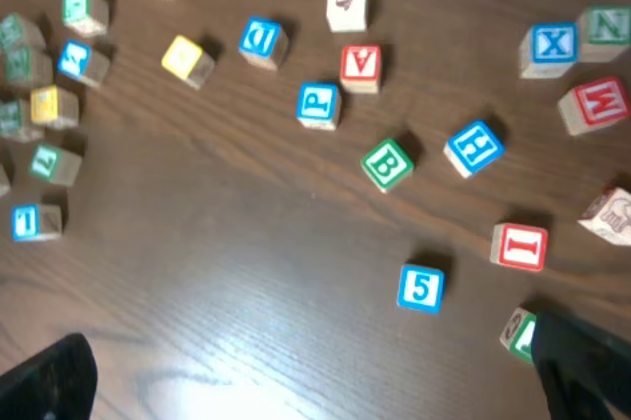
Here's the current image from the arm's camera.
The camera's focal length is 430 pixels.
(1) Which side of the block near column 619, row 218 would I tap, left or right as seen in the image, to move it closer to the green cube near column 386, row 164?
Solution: right
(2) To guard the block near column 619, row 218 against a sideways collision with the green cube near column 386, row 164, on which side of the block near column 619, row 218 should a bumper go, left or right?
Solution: left
